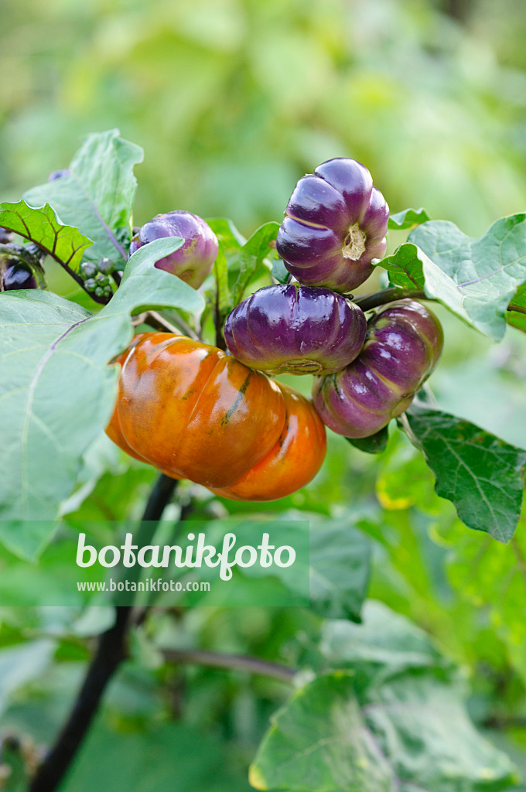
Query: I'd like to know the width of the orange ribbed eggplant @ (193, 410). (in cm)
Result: 5.6 cm.
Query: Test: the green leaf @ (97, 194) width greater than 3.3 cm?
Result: Yes.
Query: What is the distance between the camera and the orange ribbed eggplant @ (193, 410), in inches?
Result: 10.3 in.
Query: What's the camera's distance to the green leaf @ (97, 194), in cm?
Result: 31.2 cm.
